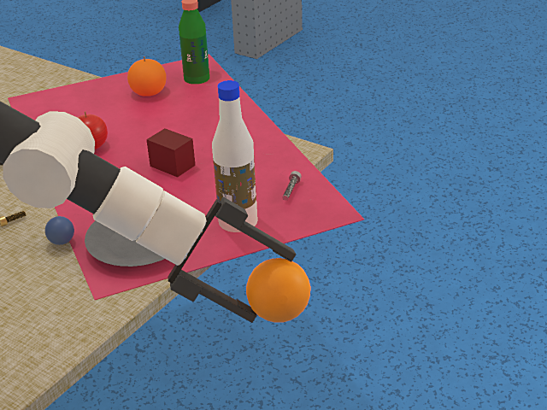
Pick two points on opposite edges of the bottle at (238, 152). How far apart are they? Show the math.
Real span ~ 5.8 cm
Edge pixels: (213, 154), (253, 152)
Span in pixels = sqrt((253 - 213)**2 + (154 - 152)**2) = 40 px
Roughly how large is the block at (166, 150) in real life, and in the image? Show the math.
Real span ~ 8.2 cm
Edge pixels: (147, 144), (194, 161)
Span in pixels = sqrt((194 - 147)**2 + (161 - 144)**2) = 50 px
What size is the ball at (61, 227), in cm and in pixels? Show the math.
Real span ~ 4.1 cm
Edge pixels: (49, 240), (69, 220)
Span in pixels = sqrt((69 - 49)**2 + (240 - 220)**2) = 28 px
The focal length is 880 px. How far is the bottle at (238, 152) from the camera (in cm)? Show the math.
Depth = focal length * real span / span in pixels = 880 * 5.8 / 40 = 127.6 cm
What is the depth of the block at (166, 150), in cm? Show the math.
Depth = focal length * real span / span in pixels = 880 * 8.2 / 50 = 144.3 cm
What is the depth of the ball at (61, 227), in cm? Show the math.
Depth = focal length * real span / span in pixels = 880 * 4.1 / 28 = 128.9 cm
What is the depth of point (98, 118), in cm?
153.0
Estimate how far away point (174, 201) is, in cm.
97.2
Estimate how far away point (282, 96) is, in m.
3.173
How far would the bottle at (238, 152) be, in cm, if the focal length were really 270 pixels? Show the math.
Depth = focal length * real span / span in pixels = 270 * 5.8 / 40 = 39.1 cm
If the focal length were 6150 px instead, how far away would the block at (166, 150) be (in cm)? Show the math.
Depth = focal length * real span / span in pixels = 6150 * 8.2 / 50 = 1008.6 cm
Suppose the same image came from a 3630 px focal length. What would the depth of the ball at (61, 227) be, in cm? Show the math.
Depth = focal length * real span / span in pixels = 3630 * 4.1 / 28 = 531.5 cm
